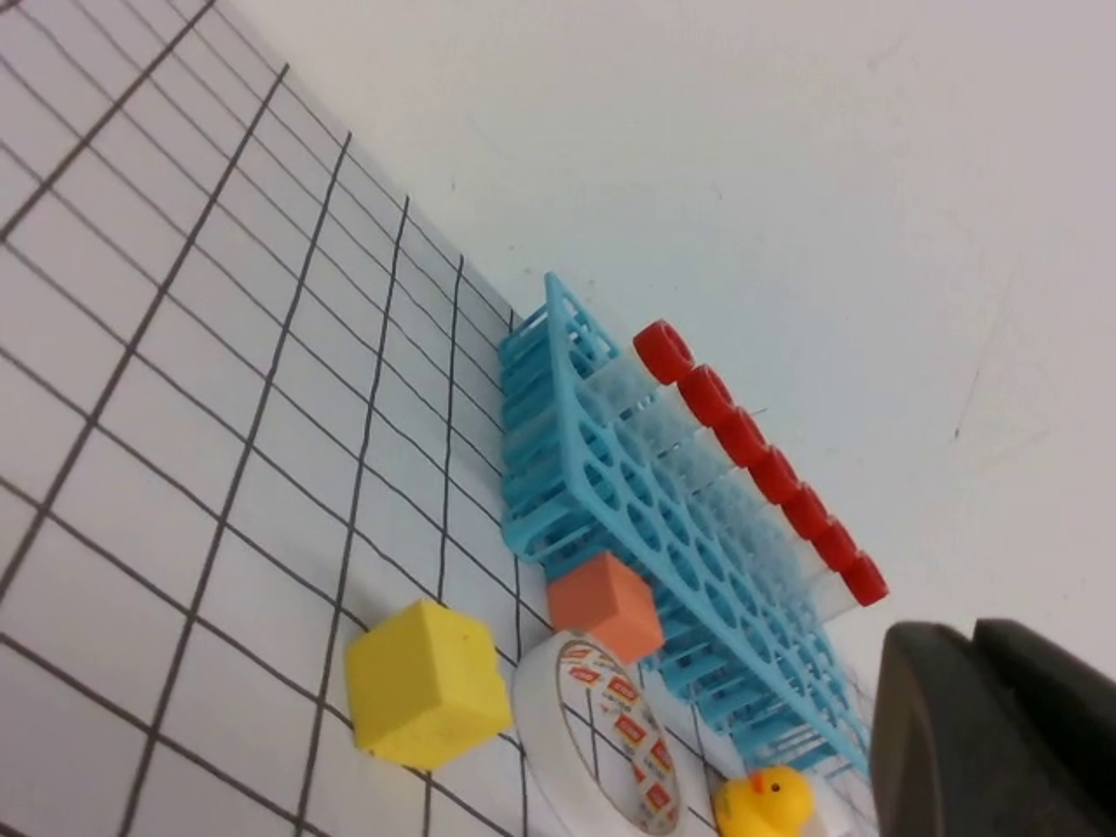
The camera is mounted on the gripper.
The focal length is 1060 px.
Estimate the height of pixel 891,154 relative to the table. About 9.1 in
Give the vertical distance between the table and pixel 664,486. About 1.9 in
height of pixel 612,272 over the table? About 2.5 in
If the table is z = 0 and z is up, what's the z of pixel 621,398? About 2.4 in
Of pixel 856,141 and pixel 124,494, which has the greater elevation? Pixel 856,141
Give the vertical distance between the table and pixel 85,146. About 0.0 in
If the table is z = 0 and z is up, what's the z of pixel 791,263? About 6.0 in
